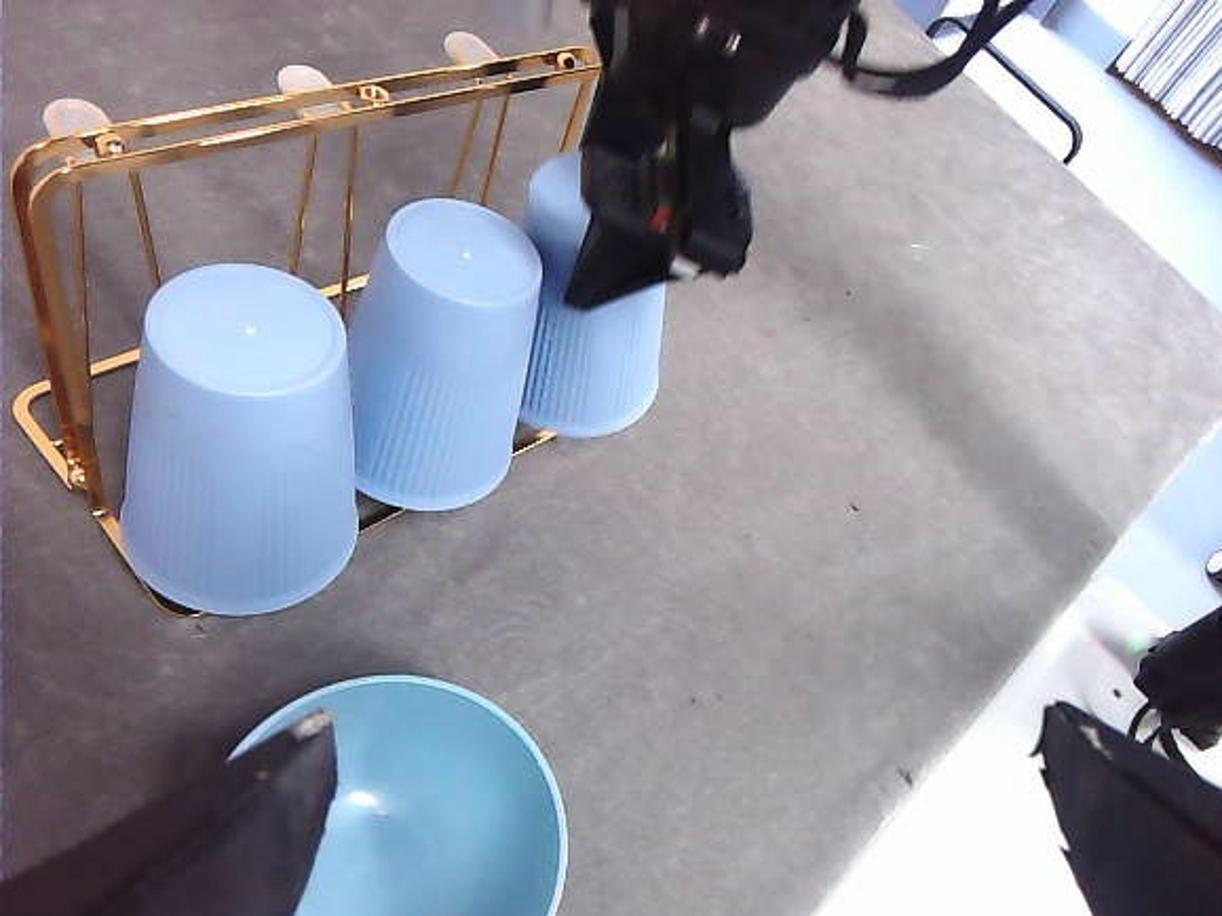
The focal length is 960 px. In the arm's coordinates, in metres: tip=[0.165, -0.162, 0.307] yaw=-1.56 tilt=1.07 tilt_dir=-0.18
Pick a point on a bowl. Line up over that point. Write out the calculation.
Bowl: pixel (454, 832)
Where the gripper would land: below the image
Offset right in the image ~ -0.005 m
Offset up in the image ~ 0.081 m
Image right, in the arm's axes = (cos(yaw), sin(yaw)) = (cos(-1.56), sin(-1.56)) = (0.011, -1.000)
Image up, in the arm's axes = (-sin(yaw), cos(yaw)) = (1.000, 0.011)
Move = offset right * image right + offset up * image up = -0.005 * (0.011, -1.000) + 0.081 * (1.000, 0.011) = (0.081, 0.006) m
Goal = tip + move = (0.165, -0.162) + (0.081, 0.006) = (0.246, -0.156) m
Distance to move = sqrt(0.081**2 + 0.006**2) = 0.081 m
Lined up to begin with (within 0.02 m)? 0.081 >= 0.02, so no
